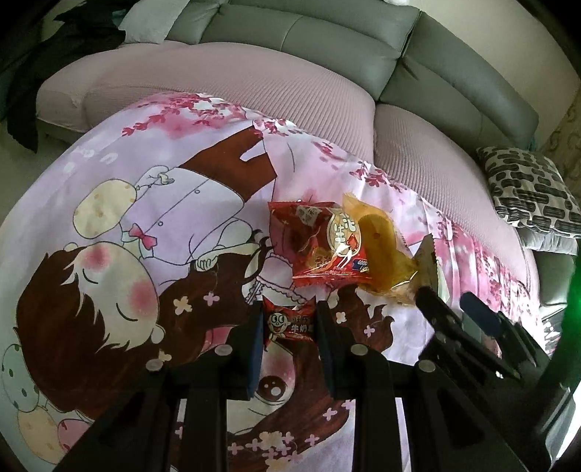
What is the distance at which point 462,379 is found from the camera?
0.221 ft

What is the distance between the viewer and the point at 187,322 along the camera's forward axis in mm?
134

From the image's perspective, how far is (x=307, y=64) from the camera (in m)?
0.574

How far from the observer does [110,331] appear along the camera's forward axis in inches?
4.27

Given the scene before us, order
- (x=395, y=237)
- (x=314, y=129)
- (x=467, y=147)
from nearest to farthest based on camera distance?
(x=395, y=237), (x=314, y=129), (x=467, y=147)

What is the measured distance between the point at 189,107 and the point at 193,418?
1.100 feet

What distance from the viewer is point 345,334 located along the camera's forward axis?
0.089m

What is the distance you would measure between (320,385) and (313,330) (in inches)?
2.57

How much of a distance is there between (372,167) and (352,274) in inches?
8.02

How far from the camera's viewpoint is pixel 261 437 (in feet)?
0.346

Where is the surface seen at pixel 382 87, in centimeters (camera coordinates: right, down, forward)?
(34.4, -56.0, 66.6)

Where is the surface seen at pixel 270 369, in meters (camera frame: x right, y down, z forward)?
(-0.014, 0.090, 0.134)

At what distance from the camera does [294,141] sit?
27.0 centimetres

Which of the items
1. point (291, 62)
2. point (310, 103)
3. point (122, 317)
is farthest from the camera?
point (291, 62)

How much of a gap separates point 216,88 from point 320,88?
25.6 centimetres

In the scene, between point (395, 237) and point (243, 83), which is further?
point (243, 83)

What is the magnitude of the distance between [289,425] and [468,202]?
0.503m

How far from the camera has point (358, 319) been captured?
6.78 inches

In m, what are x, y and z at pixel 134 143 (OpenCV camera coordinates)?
(-0.172, -0.106, 0.194)

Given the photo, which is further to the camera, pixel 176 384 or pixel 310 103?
pixel 310 103

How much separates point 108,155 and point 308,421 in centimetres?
30.7

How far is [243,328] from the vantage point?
9.2cm
